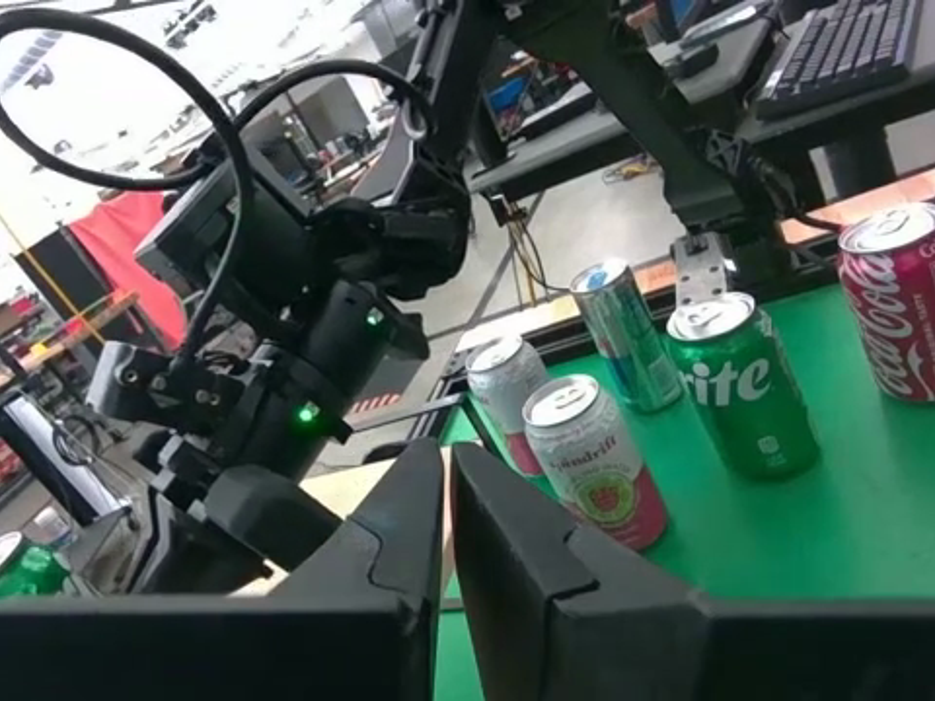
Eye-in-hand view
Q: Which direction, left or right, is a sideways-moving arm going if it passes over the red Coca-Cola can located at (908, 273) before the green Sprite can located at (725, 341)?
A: left
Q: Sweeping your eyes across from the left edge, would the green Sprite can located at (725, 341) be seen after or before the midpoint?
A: after
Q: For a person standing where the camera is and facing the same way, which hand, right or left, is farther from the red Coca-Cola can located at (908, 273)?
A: left
